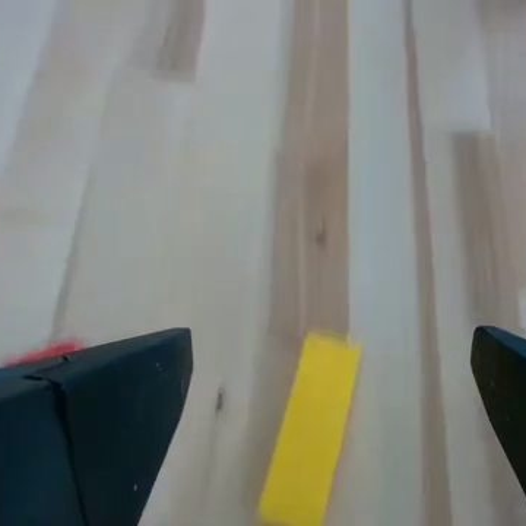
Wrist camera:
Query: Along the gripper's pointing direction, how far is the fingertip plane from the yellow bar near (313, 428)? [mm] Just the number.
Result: 57
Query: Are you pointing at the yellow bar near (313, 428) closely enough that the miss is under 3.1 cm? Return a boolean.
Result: false
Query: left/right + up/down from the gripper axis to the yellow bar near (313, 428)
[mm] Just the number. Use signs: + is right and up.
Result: (-1, -68)
